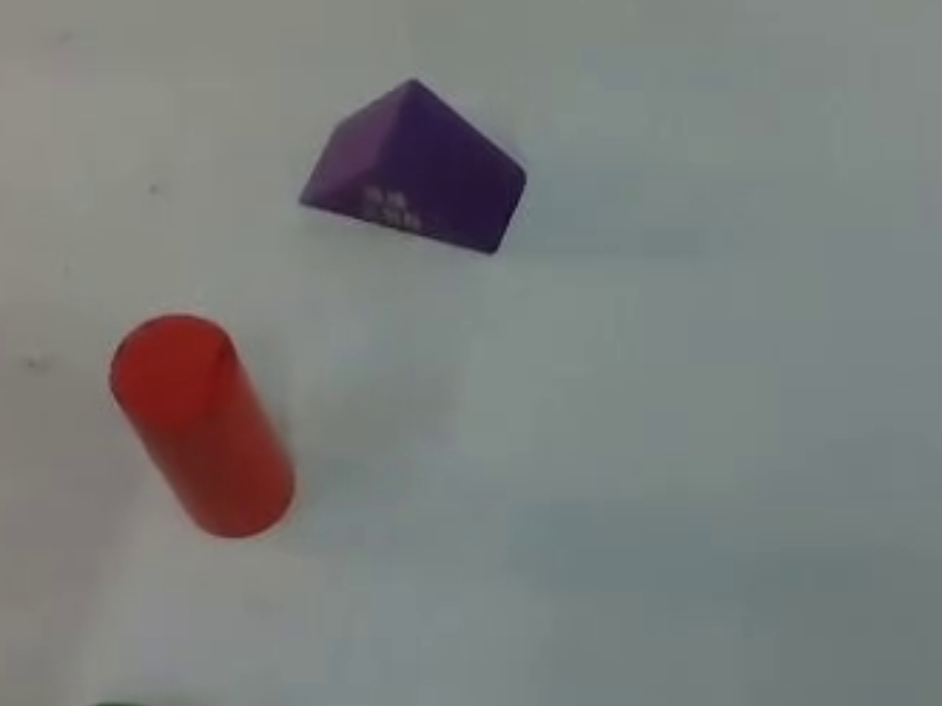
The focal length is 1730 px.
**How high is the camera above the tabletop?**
It's 392 millimetres up.

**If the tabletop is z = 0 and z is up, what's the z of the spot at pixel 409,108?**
Its height is 34 millimetres.

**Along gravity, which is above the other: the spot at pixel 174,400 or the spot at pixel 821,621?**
It's the spot at pixel 174,400.

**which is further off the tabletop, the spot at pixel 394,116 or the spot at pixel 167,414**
The spot at pixel 167,414 is higher.

